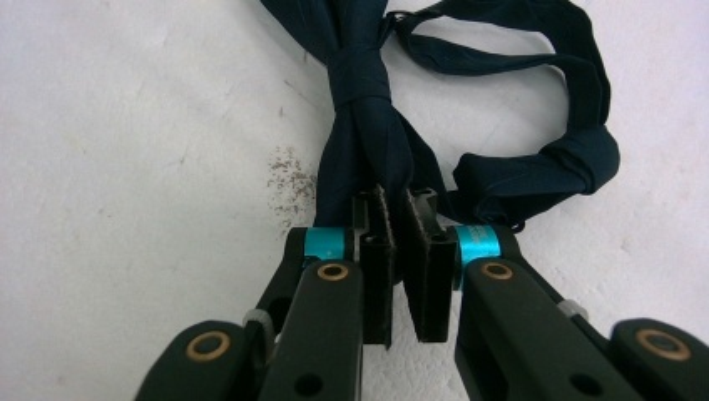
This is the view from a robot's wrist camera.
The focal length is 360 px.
The camera is separated from the surface at (40, 127) by 11.7 cm.
distance from the surface at (596, 216) to the surface at (418, 358) is roughly 7.8 cm
The surface at (418, 358) lies at roughly 11.5 cm from the camera.
Comparing how far the surface at (509, 274) and the surface at (213, 258) are from the camera, the farther is the surface at (213, 258).
Taking depth into account, the surface at (40, 127) and the surface at (142, 371) are 8.5 cm apart.
